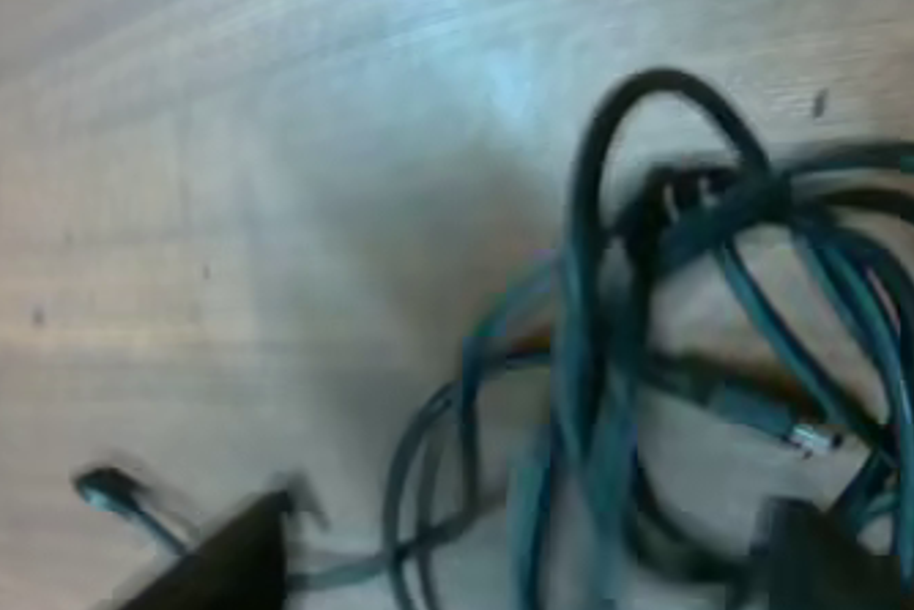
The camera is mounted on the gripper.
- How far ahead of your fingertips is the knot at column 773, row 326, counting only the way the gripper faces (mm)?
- ~119 mm.
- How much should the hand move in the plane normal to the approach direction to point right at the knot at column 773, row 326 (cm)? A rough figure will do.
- Right 6 cm, down 5 cm.
